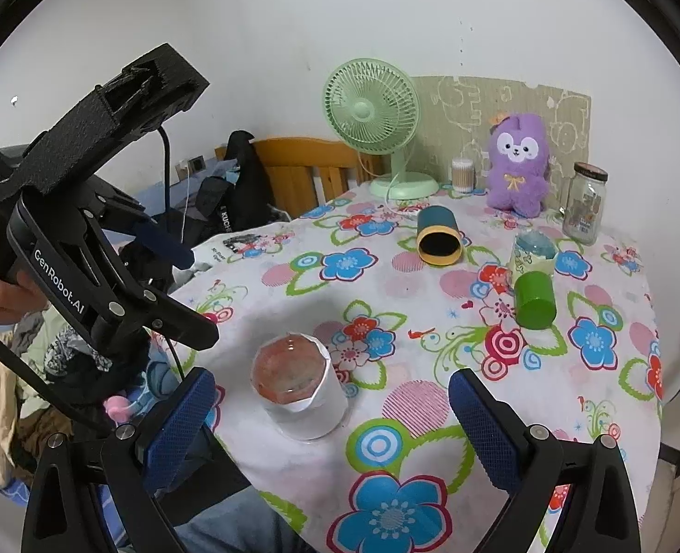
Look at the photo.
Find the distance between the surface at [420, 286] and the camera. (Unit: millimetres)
370mm, roughly.

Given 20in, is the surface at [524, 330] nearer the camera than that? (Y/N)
Y.

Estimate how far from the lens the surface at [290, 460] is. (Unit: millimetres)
Looks like 204mm.

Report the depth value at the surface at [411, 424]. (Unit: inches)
Maybe 9in.

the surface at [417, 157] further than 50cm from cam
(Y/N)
Y.

